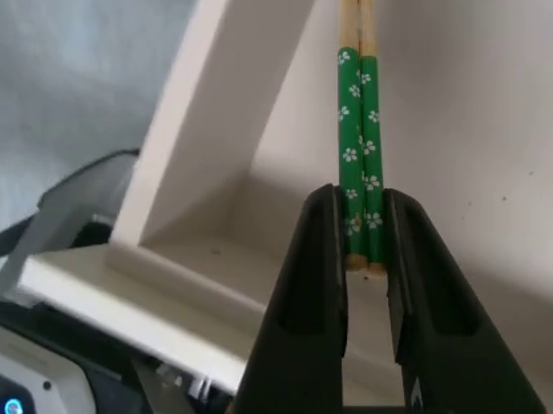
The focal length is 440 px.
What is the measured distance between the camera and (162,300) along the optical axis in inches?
9.79

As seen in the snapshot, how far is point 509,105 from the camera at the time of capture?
344 mm

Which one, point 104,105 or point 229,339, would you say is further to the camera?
point 104,105

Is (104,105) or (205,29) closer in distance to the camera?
(205,29)

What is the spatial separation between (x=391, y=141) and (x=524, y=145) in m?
0.109

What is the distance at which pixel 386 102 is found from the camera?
37.0 cm

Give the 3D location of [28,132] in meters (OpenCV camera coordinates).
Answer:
(-0.477, -0.146, 0.921)

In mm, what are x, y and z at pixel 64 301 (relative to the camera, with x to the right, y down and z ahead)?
(-107, 49, 238)

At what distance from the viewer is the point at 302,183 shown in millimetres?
393

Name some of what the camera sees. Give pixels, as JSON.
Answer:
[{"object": "chopsticks", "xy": [355, 96]}]

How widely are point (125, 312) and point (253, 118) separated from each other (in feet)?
0.624

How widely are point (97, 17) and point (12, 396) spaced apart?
2.309 ft

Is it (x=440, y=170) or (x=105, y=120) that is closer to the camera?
(x=440, y=170)

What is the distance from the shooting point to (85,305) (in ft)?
0.772

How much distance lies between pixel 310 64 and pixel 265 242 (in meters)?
0.161

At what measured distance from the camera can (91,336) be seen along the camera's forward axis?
1.342 feet

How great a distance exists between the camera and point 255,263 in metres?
0.343

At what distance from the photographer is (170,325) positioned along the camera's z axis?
0.226 meters
